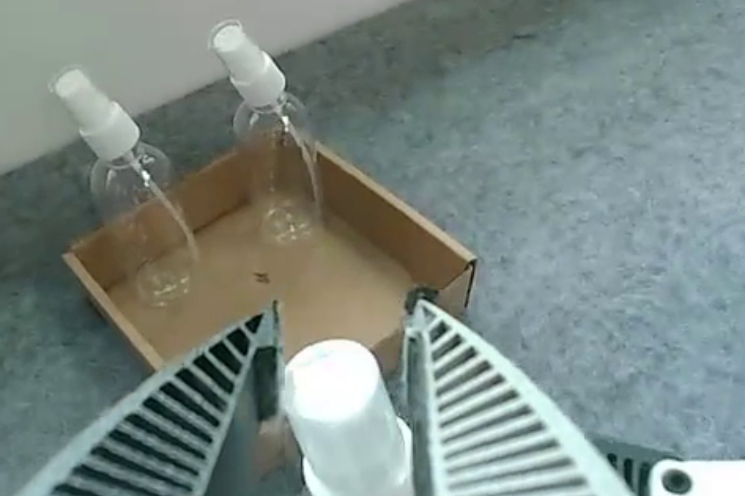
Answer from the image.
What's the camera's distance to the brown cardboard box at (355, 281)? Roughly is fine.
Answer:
40 centimetres
